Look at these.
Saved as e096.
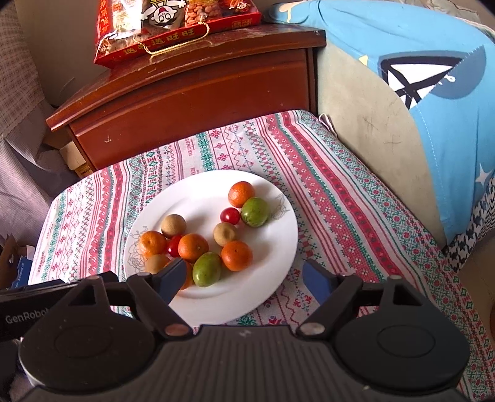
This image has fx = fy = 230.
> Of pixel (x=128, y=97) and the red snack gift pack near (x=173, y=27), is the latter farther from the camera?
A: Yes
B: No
A
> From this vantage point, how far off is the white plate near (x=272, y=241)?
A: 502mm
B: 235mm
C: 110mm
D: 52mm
B
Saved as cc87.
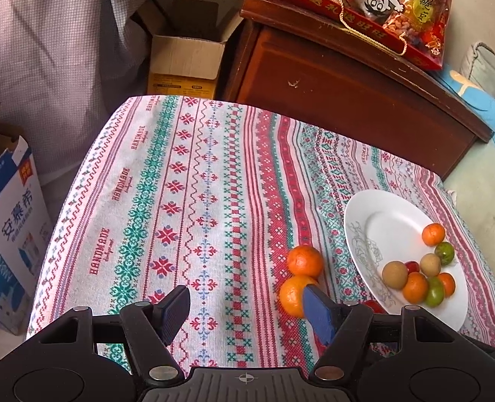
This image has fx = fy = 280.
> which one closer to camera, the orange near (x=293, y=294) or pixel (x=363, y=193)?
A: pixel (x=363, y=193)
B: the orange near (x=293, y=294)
B
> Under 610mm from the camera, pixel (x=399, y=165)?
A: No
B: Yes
B
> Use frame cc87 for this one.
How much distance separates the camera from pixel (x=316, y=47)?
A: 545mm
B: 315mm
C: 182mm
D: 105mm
B
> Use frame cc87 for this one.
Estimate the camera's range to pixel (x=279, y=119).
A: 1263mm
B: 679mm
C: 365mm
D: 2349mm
C
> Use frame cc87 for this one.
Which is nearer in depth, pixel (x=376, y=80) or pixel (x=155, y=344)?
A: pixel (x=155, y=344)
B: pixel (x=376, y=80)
A
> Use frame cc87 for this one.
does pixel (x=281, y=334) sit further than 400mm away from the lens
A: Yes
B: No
B
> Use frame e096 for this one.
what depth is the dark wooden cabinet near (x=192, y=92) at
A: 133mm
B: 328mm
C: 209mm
B
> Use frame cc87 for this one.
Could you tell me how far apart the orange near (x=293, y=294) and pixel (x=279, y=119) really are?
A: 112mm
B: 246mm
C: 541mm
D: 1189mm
B
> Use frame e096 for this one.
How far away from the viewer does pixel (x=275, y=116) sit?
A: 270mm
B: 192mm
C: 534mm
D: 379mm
D
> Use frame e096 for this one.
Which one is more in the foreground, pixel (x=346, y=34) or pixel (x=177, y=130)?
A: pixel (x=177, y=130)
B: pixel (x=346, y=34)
B
